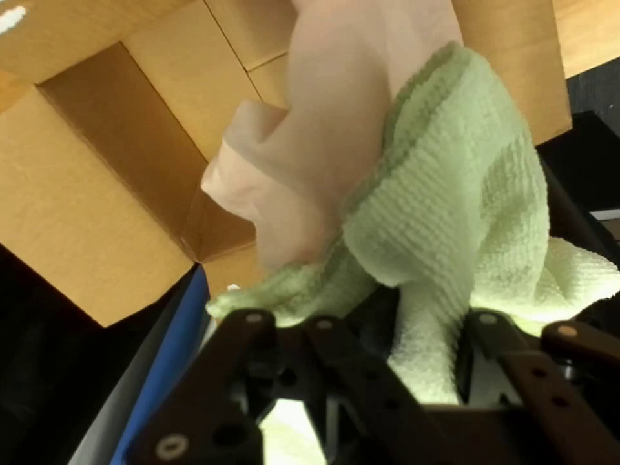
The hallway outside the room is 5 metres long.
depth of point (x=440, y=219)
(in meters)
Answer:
Estimated at 0.135m.
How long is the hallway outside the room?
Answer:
The hallway is 5 metres long.
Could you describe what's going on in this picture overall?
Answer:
A dark gripper at the bottom of the view is close to a pale green textured cloth. Beside the cloth is a smooth, pale pinkish piece of fabric, and both lie over an open cardboard box. Something blue and grey shows at the lower left, with dark areas around the edges.
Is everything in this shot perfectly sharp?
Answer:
No, the picture looks somewhat soft, especially around the gripper at the bottom.
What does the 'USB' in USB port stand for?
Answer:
Universal Serial Bus
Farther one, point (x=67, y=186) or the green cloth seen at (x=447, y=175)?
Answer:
That would be point (x=67, y=186).
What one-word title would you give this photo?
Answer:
Unpacking
